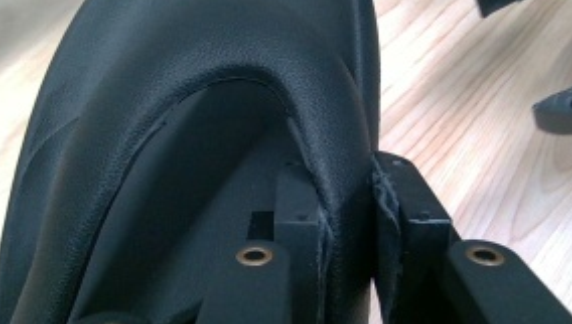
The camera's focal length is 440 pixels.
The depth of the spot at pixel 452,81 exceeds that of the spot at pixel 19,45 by 2.9 cm.
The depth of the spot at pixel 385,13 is 21.6 cm.
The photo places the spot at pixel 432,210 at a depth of 7.7 cm.
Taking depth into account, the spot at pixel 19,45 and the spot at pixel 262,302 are 17.1 cm apart.
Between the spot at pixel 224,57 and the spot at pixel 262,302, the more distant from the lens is the spot at pixel 224,57.
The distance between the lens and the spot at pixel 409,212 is 7.7 cm.
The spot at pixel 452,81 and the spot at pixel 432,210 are 15.1 cm apart.
